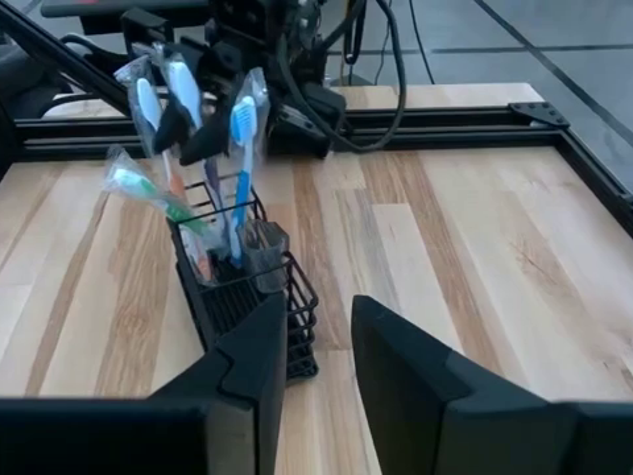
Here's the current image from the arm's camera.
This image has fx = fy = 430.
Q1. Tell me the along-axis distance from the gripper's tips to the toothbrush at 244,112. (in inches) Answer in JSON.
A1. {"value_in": 7.9}

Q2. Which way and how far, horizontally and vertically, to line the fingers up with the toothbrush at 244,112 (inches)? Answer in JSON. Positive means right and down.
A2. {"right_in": -1.3, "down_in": -1.3}

